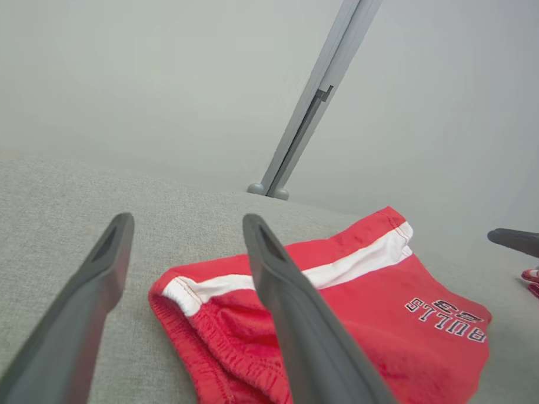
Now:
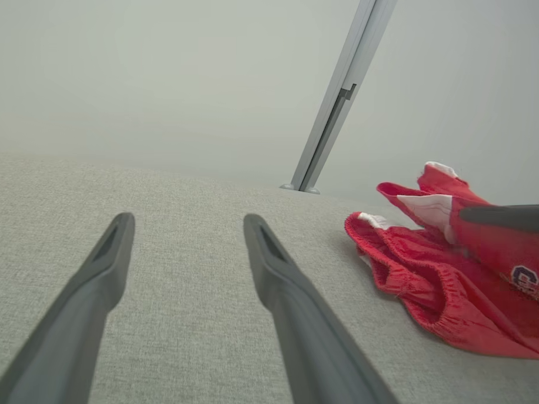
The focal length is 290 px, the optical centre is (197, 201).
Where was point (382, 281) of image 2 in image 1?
moved
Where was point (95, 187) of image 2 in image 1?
[41, 189]
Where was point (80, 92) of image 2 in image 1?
[36, 70]
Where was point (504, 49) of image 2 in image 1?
[478, 62]
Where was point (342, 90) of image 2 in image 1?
[318, 91]
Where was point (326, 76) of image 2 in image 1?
[304, 75]
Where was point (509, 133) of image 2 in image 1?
[473, 145]
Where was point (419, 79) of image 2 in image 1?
[395, 86]
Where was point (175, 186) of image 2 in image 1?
[136, 190]
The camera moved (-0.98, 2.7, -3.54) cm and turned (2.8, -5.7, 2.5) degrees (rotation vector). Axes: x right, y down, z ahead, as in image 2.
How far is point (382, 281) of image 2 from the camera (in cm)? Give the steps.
In image 1: it moved, so can't triangulate
Depth ≈ 25.6 cm
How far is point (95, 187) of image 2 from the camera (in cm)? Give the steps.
In image 1: (41, 189)
Lens distortion: small
Without the rotation = (41, 189) rotated by (-2.8, 5.7, -2.5) degrees = (76, 209)
Disparity in y = 209 − 187 = 22 px
Pixels from centre = 209 − 201 = 8 px
Depth = (focal length × move down − pixels from centre × move ahead) / disparity = (290 × 2.7 − 8 × (-3.54)) / 22 = (783 − (-28.32)) / 22 = 811.32 / 22 = 36.9 cm
